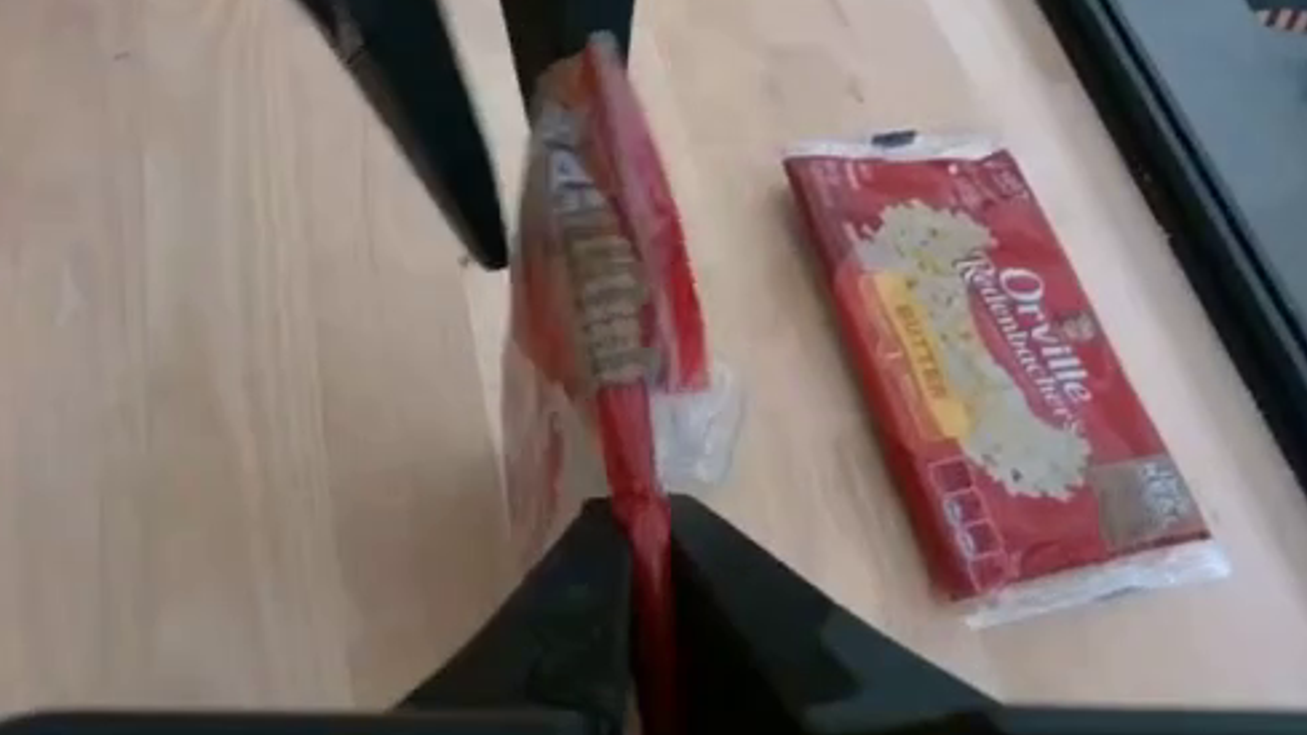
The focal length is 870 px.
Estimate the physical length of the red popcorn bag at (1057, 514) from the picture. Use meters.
~0.173 m

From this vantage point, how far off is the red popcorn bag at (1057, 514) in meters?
~0.268 m

